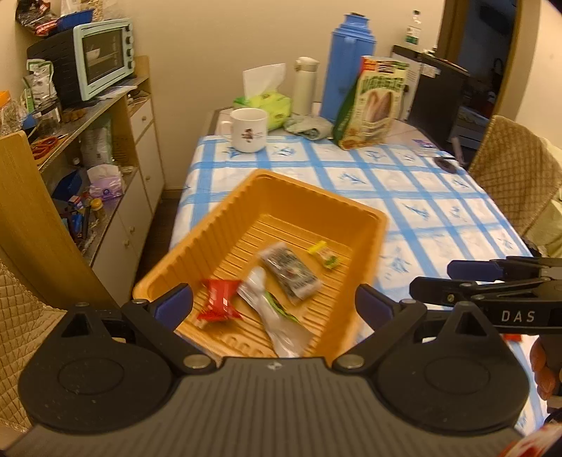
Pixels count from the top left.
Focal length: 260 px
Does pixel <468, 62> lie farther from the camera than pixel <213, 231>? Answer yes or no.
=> yes
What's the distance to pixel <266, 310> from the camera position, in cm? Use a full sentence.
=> Judging by eye, pixel <266, 310> is 27.8 centimeters from the camera.
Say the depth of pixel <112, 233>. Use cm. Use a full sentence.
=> Relative to the camera, pixel <112, 233> sits at a depth of 81.1 centimeters.
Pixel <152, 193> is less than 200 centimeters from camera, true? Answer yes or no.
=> yes
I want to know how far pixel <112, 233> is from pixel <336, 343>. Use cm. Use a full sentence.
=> Taking depth into account, pixel <112, 233> and pixel <336, 343> are 87.1 centimeters apart.
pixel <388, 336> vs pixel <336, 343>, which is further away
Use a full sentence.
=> For pixel <388, 336> versus pixel <336, 343>, the deeper object is pixel <336, 343>.
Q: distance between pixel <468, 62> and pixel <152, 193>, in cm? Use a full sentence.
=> distance from pixel <468, 62> to pixel <152, 193> is roughly 436.4 centimeters
